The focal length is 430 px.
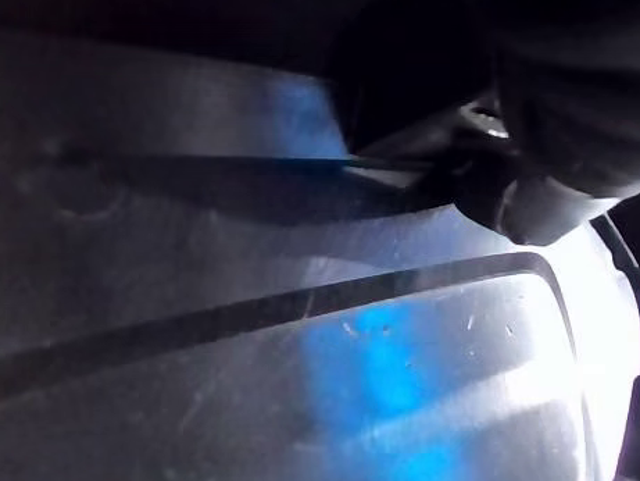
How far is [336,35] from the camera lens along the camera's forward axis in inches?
3.37

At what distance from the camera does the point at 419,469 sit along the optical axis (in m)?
0.085

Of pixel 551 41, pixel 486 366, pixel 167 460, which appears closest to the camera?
pixel 551 41

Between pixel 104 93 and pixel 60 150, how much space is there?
0.52 inches

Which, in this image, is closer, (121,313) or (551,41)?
(551,41)

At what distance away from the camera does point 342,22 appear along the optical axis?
0.083 metres

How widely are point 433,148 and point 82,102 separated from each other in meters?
0.065

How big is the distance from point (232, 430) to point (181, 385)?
0.012 m

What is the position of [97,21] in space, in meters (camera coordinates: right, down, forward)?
(-0.037, -0.037, 0.083)

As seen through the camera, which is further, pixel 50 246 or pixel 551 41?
pixel 50 246

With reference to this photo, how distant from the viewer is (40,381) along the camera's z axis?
0.071 metres

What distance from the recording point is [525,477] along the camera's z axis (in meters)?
0.094

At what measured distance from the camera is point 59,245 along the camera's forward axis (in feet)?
0.253

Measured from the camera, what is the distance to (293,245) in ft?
0.296

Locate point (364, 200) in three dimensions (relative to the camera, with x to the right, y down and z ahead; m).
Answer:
(0.010, -0.009, 0.097)

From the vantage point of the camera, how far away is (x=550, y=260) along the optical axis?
0.114 m

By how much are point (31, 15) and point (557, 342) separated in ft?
0.430

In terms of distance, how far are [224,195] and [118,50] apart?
3.1cm

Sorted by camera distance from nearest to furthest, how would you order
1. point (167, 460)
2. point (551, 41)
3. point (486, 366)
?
point (551, 41) < point (167, 460) < point (486, 366)

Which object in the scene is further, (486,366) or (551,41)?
(486,366)

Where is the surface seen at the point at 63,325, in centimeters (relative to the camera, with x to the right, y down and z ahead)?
(-4.1, 1.4, 7.4)

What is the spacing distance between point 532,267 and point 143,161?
94 millimetres

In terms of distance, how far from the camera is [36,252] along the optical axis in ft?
0.249
